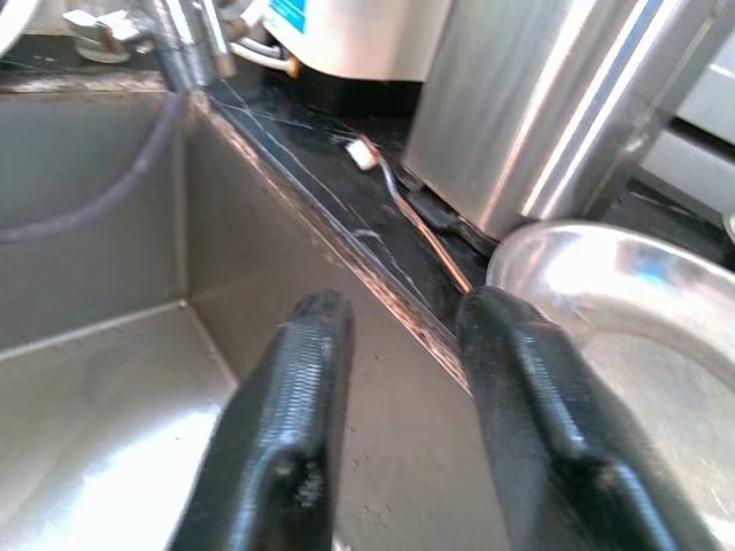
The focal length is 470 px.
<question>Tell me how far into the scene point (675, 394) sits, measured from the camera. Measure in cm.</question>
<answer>Estimated at 22.4 cm.</answer>
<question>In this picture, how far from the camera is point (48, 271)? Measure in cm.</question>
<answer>Around 36.3 cm.</answer>
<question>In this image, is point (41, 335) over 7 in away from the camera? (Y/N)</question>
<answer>Y</answer>
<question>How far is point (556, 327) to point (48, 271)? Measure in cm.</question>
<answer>About 40.7 cm apart.</answer>
